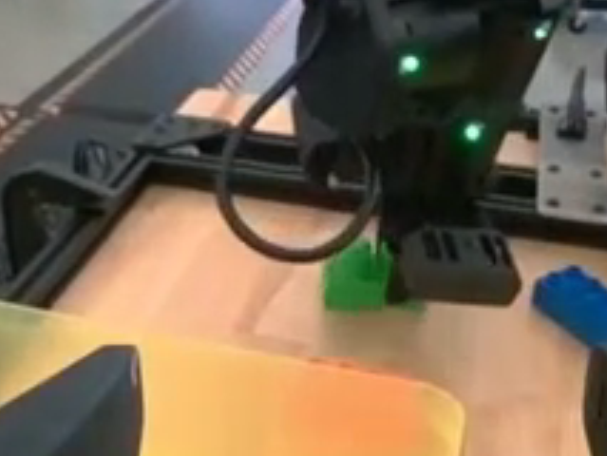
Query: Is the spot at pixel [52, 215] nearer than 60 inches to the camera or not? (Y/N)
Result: Y.
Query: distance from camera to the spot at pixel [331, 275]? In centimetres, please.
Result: 56.3 centimetres.
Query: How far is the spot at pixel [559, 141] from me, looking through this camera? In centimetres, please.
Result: 71.8 centimetres.
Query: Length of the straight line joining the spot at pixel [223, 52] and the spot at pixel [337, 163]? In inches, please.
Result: 113.3 inches.
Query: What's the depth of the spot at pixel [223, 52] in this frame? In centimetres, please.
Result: 327.4 centimetres.
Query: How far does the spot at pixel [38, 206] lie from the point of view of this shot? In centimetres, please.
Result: 61.4 centimetres.
